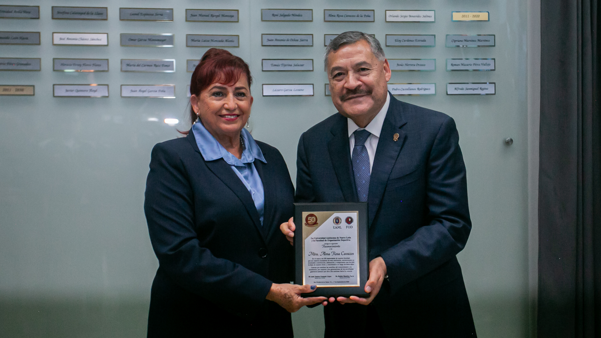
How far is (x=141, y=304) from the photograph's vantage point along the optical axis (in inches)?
106

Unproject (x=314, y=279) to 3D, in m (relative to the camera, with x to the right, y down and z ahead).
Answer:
(0.05, 0.42, 1.56)

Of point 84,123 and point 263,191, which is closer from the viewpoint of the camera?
point 263,191

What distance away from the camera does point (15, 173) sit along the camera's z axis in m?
2.63

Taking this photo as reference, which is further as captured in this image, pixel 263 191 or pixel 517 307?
pixel 517 307

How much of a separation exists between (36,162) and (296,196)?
5.93 feet

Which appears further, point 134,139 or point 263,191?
point 134,139

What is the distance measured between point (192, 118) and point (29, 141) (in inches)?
53.9

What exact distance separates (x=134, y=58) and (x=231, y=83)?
3.71 ft

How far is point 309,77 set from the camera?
270 cm

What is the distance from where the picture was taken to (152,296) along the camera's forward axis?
1.82 meters

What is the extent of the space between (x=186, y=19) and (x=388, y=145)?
1.65 metres

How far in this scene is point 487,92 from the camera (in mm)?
2777

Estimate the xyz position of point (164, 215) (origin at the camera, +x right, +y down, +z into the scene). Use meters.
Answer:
(-0.55, 0.19, 1.64)

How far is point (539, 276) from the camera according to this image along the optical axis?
267 centimetres

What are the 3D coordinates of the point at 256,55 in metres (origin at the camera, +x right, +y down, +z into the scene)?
(-0.29, -0.75, 2.68)

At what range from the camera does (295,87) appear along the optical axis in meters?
2.70

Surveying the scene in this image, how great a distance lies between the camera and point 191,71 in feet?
8.62

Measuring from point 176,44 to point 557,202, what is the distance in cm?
265

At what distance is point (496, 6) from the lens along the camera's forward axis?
2791 millimetres

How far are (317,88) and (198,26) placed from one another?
0.87 m
